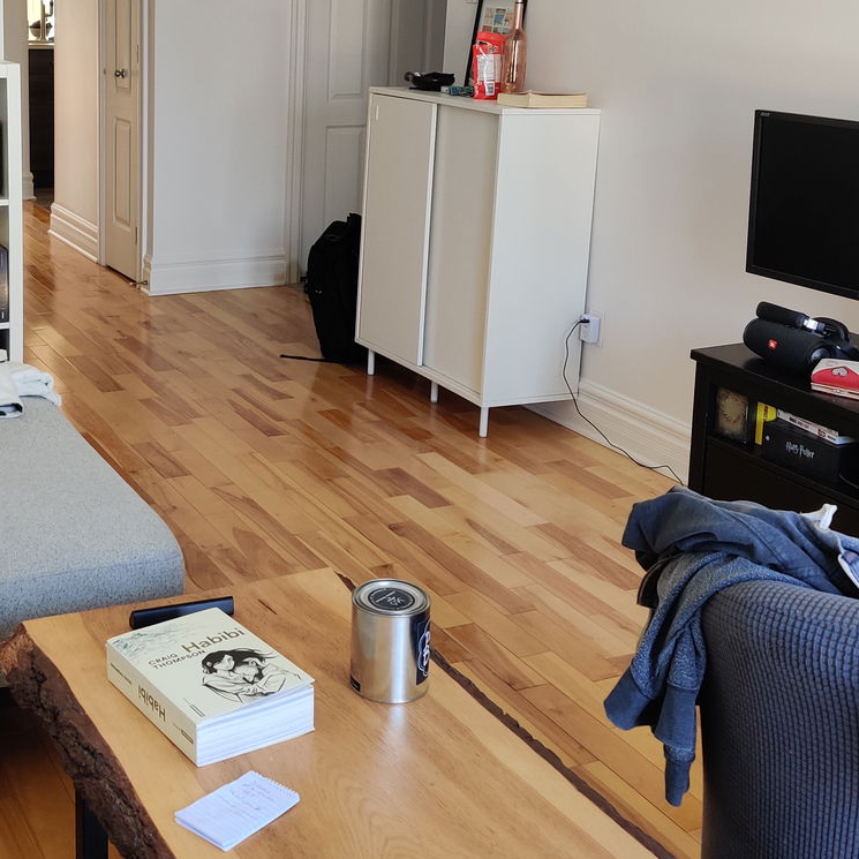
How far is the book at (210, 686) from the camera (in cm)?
186.5
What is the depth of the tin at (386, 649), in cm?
192.4
